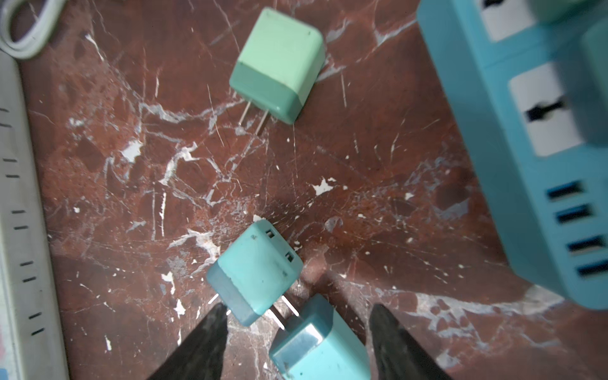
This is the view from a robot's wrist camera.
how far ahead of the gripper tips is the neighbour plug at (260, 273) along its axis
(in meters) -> Still 0.029 meters.
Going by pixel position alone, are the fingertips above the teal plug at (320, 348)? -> Yep.
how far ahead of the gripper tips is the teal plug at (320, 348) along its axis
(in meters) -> Still 0.006 meters.
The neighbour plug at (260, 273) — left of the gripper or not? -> Yep
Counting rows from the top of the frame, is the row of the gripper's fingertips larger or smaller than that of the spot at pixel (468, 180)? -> The row number is larger for the gripper's fingertips.
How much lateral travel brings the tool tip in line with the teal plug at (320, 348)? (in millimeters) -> Maybe 15 millimeters to the right.
